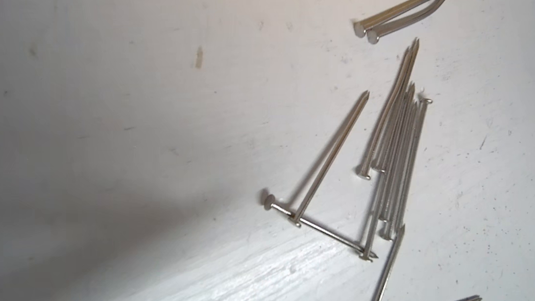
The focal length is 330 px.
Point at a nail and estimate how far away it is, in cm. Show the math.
Position in the image: (361, 104)
Endpoints: (294, 224), (366, 90)
Apparent size = √((366 - 294)² + (224 - 90)²) = 152 px
Real size ≈ 7.3 cm
Distance = focal length · real size / apparent size = 330 · 7.3 / 152 = 15.8 cm
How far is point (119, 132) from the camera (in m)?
0.117
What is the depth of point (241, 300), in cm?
14.3
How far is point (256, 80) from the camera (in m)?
0.142
